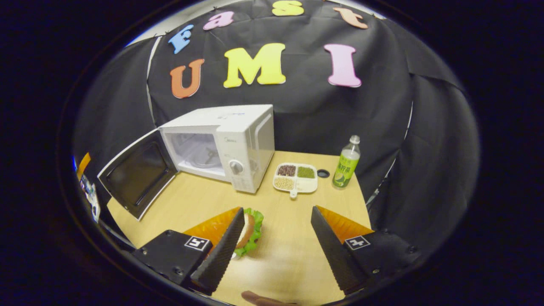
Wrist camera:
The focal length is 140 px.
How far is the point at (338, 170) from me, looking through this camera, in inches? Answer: 16.0 in
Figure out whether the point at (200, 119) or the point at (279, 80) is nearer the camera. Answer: The point at (200, 119)
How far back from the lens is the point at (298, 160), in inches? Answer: 24.5 in
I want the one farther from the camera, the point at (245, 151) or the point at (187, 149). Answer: The point at (187, 149)
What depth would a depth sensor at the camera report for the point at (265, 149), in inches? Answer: 19.6 in
